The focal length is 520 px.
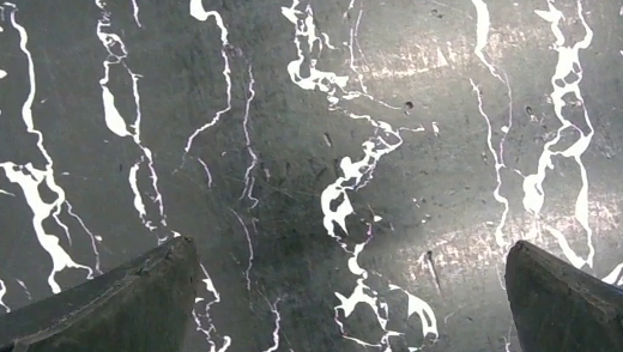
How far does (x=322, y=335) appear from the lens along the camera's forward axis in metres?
0.279

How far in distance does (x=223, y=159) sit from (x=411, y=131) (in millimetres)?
100

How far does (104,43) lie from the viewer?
0.278 metres

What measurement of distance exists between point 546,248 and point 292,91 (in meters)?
0.160

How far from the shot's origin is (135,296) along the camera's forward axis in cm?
11.1

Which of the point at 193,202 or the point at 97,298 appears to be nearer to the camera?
the point at 97,298

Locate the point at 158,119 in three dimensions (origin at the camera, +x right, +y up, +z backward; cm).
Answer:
(-7.9, 2.9, -27.8)

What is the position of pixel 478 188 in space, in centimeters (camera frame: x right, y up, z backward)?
(8.9, -0.7, -27.0)

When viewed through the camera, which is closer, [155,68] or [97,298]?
[97,298]

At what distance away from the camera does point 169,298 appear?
0.427 feet

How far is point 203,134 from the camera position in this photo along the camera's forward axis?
27.8 cm

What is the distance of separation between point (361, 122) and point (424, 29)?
0.193 ft

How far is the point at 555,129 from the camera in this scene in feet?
0.872

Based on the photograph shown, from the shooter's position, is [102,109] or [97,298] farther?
[102,109]

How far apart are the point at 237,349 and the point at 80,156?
0.131 metres

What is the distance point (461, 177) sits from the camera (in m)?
0.270

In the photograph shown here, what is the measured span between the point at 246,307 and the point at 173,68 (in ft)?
0.430

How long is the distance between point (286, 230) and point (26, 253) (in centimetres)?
13.9

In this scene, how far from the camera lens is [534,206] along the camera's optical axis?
10.57 inches

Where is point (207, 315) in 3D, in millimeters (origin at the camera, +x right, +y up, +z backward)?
(-55, -75, -282)

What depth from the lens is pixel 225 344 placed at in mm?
283
